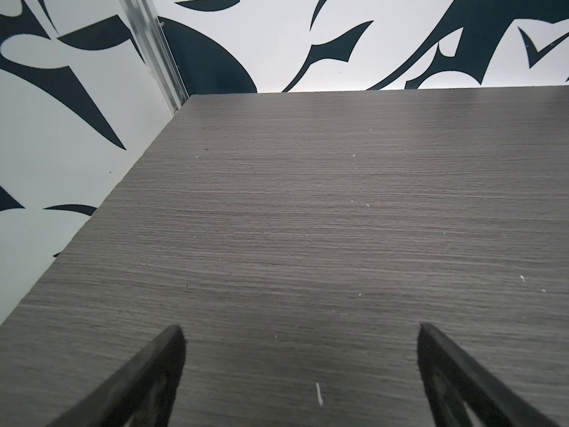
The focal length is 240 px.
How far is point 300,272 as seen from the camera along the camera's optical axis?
7.55 inches

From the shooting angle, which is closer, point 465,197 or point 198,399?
point 198,399

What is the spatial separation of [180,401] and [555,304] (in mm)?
248

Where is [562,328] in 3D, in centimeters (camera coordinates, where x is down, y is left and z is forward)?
(6.8, -17.5, 14.2)

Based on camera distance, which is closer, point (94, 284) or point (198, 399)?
point (198, 399)

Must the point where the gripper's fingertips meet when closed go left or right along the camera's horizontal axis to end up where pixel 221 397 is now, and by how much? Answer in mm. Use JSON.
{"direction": "left", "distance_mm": 42}

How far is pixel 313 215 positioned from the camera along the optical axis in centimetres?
22.7

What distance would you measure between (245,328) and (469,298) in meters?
0.157

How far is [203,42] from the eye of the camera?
0.408 meters

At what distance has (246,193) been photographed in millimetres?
258

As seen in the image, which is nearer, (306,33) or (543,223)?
(543,223)

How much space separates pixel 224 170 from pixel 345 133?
16.0 cm

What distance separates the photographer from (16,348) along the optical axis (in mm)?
187

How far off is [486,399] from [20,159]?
40.1cm

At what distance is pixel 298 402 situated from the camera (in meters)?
0.141

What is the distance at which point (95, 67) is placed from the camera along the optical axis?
0.334 meters

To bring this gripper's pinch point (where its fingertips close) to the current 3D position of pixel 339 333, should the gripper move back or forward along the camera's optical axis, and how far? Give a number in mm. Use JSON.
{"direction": "forward", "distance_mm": 64}

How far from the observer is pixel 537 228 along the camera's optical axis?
7.33 inches

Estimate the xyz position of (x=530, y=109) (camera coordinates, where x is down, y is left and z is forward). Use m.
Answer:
(-0.127, -0.323, 0.289)

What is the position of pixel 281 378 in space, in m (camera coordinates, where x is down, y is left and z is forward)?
(0.094, 0.001, 0.150)

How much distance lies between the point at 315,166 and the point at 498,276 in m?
0.184

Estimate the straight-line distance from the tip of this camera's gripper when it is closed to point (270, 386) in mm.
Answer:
73

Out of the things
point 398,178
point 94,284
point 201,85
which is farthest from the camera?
point 201,85

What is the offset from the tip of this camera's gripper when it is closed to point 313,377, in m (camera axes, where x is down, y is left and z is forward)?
(0.045, -0.013, 0.052)

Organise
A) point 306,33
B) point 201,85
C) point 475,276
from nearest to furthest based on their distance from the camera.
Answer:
point 475,276 → point 306,33 → point 201,85

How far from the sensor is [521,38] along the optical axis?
12.79 inches

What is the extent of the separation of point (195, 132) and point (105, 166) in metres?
0.136
